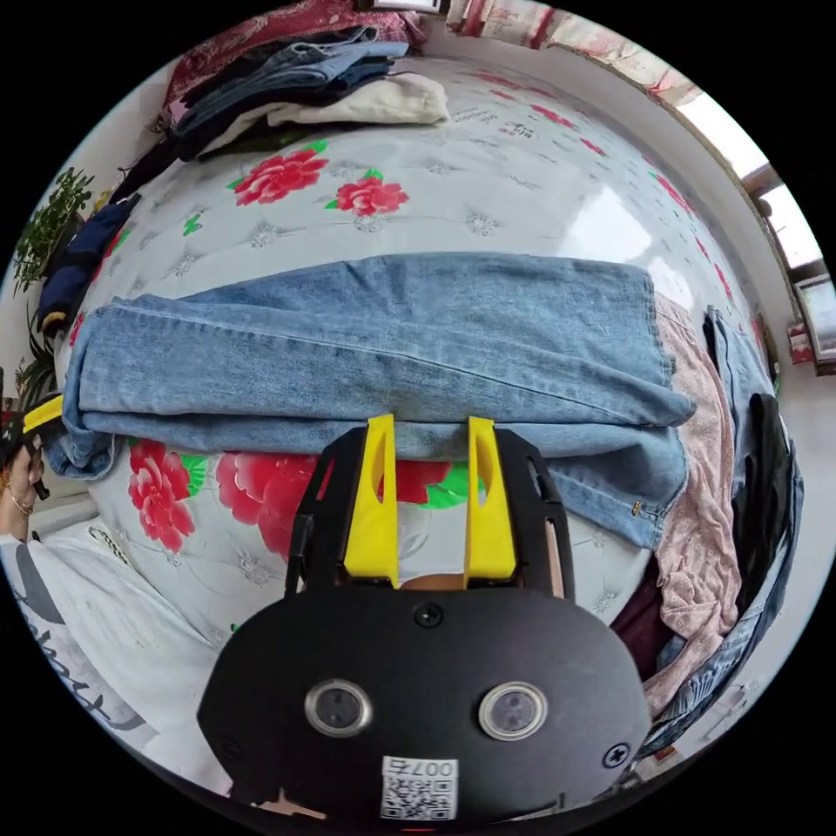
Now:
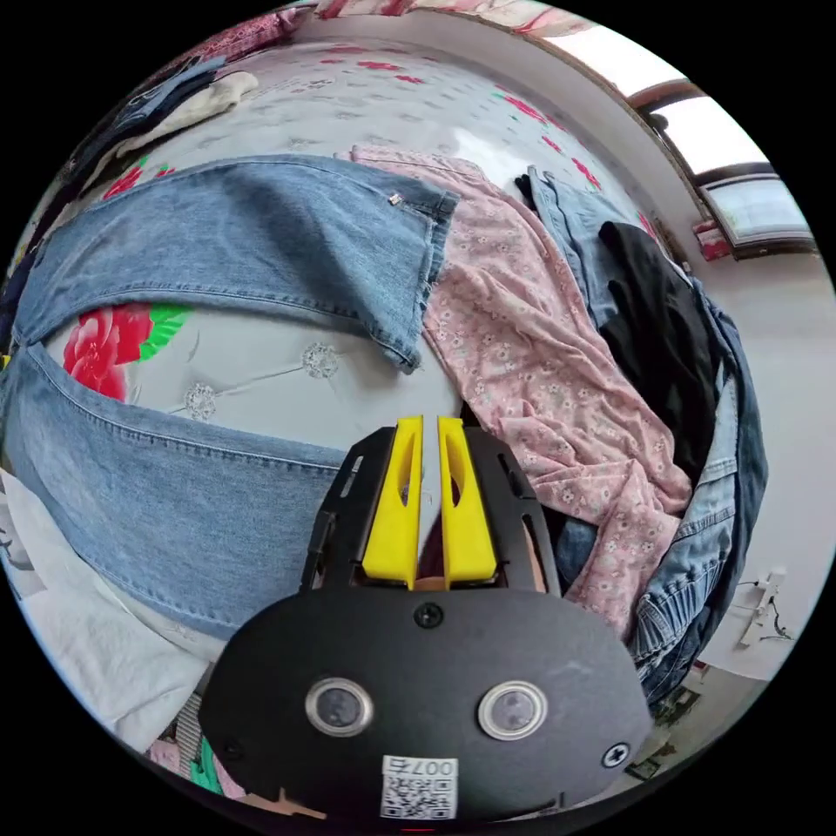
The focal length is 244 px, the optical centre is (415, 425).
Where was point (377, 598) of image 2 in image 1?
on the gripper
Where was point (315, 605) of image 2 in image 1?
on the gripper
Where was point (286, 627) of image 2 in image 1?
on the gripper
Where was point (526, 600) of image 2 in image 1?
on the gripper
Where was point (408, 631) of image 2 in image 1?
on the gripper
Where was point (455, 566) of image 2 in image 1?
on the gripper
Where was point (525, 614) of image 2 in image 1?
on the gripper
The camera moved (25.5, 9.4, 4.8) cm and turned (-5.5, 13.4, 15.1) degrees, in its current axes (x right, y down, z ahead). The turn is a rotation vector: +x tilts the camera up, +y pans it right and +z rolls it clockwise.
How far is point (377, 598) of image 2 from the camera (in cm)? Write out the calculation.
Same point in image 1: it moves with the camera, so can't triangulate
Estimated depth ≈ 4.7 cm
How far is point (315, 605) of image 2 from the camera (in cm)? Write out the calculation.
Same point in image 1: it moves with the camera, so can't triangulate
Estimated depth ≈ 4.5 cm
